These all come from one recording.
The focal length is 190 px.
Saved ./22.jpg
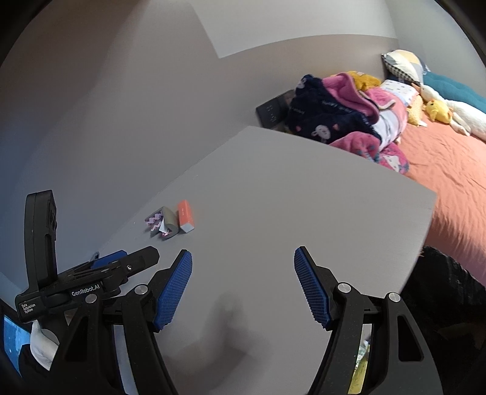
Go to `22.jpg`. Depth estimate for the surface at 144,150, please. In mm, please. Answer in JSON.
{"result_mm": 382}
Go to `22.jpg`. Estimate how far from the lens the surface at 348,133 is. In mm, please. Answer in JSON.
{"result_mm": 362}
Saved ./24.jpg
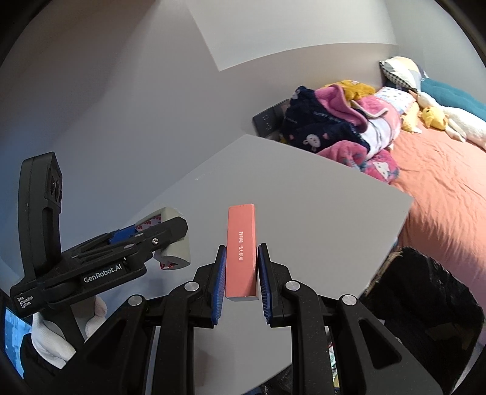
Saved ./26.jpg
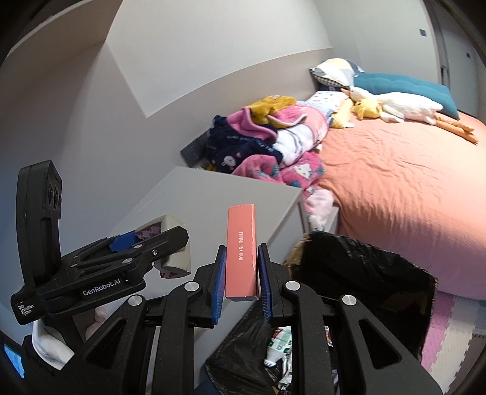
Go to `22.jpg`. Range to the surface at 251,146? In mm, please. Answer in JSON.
{"result_mm": 422}
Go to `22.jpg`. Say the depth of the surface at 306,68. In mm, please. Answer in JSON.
{"result_mm": 516}
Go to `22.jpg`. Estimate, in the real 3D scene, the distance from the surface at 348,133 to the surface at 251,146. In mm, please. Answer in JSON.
{"result_mm": 235}
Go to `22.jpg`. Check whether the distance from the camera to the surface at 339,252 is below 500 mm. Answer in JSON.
{"result": true}
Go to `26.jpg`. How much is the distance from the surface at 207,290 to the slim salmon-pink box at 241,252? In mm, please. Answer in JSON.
{"result_mm": 40}
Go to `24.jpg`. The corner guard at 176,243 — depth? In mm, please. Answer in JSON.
{"result_mm": 151}
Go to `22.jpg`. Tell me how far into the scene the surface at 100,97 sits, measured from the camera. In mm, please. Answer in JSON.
{"result_mm": 259}
